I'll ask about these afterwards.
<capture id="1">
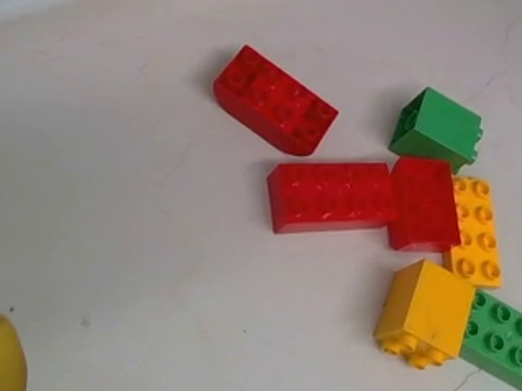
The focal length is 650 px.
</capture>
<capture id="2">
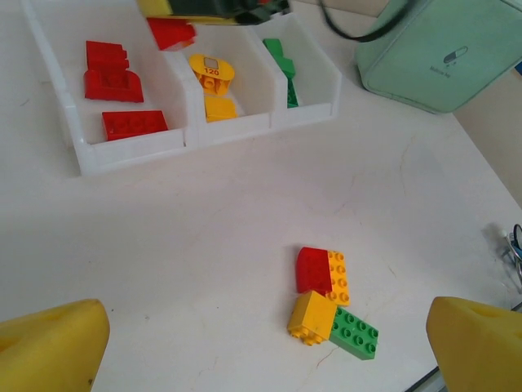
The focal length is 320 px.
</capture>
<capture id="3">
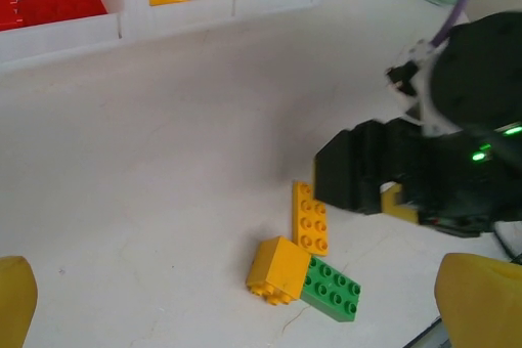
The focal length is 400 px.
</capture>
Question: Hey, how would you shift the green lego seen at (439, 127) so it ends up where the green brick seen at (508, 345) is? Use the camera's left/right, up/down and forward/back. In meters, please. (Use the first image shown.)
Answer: right: 0.031 meters / down: 0.112 meters / back: 0.030 meters

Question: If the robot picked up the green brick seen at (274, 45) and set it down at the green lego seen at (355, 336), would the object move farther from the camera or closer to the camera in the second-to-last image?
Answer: closer

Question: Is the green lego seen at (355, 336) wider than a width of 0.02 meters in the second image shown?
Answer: yes

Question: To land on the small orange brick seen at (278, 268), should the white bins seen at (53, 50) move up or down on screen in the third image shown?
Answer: down

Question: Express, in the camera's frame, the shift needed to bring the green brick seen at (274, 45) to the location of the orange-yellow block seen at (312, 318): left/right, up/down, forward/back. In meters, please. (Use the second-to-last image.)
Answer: right: 0.029 meters / down: 0.364 meters / back: 0.207 meters

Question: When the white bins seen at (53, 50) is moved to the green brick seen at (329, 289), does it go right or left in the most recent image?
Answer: right

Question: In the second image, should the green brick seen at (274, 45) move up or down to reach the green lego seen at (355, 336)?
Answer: down

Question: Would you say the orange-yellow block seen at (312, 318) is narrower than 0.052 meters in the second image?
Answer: yes

